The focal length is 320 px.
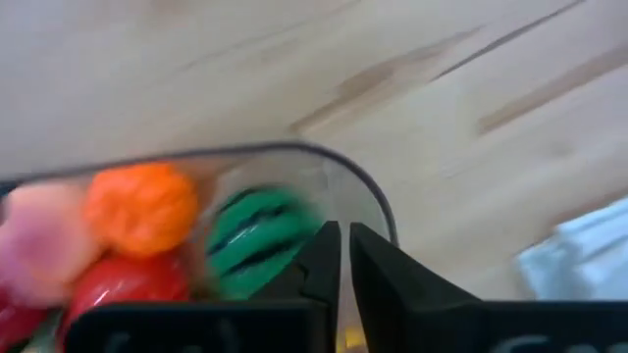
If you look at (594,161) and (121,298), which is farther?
(594,161)

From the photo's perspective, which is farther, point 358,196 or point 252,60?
point 358,196

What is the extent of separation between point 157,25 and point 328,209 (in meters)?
0.140

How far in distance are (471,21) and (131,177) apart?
199 mm

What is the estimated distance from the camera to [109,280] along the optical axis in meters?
0.163

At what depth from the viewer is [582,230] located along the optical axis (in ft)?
0.644

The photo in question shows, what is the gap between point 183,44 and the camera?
17.0 cm

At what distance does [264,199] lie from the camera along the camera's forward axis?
177 mm

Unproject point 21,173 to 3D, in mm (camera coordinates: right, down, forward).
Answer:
(-176, -4, 187)

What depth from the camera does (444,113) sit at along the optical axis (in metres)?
0.185

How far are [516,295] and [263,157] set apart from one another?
20.1 cm

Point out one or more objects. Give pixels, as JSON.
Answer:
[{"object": "clear tupperware", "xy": [365, 200]}]

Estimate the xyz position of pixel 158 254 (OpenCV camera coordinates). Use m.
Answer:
(-0.087, 0.041, 0.174)

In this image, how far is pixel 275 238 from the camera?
0.171 meters

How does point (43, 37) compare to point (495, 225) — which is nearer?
point (43, 37)

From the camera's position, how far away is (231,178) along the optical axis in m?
0.192

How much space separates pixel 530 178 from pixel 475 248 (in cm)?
5.6

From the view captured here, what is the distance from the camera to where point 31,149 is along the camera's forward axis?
0.184m
